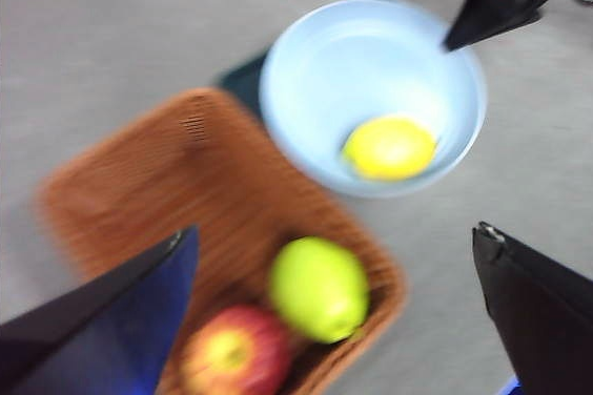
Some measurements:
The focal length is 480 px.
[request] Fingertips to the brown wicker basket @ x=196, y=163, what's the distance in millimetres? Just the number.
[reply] 402
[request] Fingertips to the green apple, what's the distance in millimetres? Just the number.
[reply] 246
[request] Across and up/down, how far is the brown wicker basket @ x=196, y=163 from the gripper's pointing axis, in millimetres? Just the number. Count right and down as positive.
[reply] [-150, 125]
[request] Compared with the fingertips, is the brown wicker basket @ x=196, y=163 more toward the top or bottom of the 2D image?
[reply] top
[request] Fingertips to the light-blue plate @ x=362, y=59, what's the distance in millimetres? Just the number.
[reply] 384
